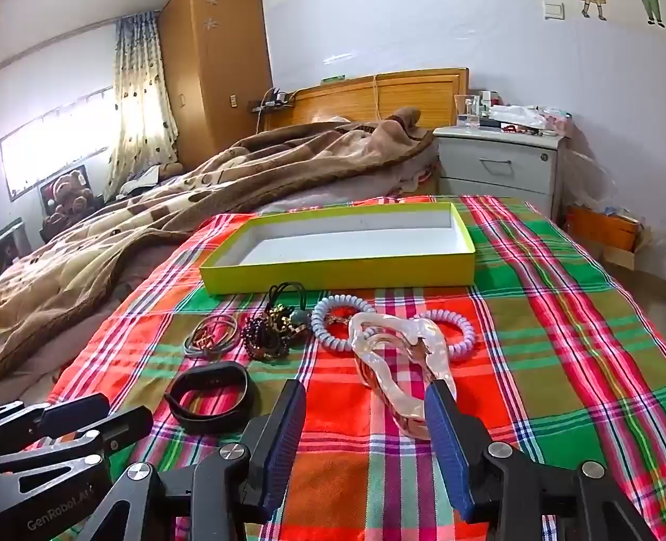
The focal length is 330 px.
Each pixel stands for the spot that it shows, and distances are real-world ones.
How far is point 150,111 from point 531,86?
2627 mm

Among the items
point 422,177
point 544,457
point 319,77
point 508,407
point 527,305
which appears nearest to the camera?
point 544,457

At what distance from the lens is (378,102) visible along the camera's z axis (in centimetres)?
147.9

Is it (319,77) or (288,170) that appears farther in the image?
(319,77)

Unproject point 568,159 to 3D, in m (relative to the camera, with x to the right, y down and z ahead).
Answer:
(0.814, -0.427, 0.883)

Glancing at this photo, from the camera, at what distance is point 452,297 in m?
0.272

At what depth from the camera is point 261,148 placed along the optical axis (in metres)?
1.535

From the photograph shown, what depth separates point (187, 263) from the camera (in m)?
0.436

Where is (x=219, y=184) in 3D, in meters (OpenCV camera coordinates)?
(-0.438, -0.339, 1.175)

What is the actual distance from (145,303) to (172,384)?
0.558ft

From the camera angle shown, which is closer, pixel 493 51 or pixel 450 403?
pixel 450 403

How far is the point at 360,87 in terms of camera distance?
152.1 centimetres

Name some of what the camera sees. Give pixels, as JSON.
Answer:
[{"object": "pale blue coiled bands", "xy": [336, 322]}]

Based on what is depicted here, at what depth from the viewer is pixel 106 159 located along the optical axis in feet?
6.444

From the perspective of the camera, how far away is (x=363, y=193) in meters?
0.840

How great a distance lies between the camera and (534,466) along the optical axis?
58 millimetres

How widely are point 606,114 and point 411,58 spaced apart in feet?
3.182

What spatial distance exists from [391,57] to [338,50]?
1.297 ft
